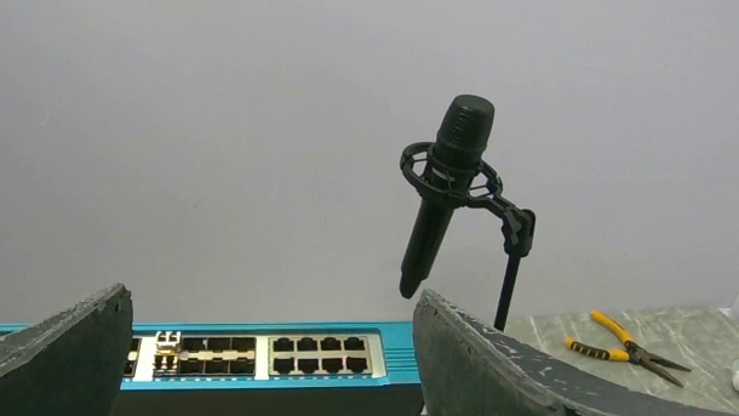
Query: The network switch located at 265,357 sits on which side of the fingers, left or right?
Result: left
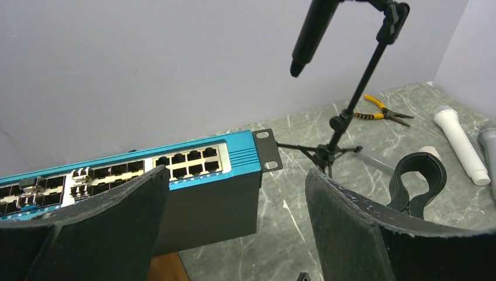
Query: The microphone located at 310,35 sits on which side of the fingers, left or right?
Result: right
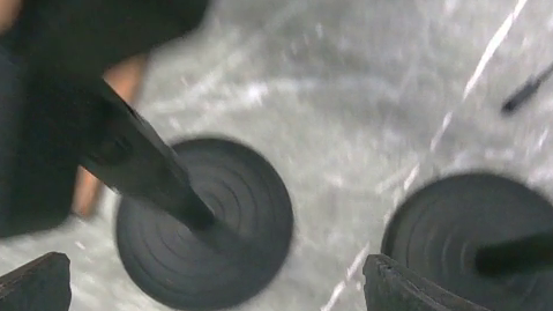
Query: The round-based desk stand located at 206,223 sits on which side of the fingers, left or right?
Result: left
